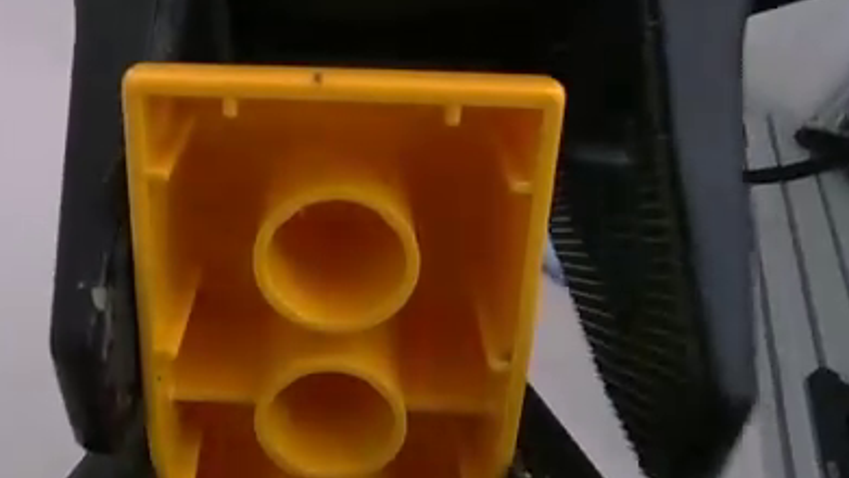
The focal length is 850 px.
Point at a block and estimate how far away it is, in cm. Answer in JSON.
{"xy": [335, 181], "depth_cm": 6.7}
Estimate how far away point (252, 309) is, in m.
0.076
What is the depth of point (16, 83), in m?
0.508
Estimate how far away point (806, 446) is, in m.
0.484
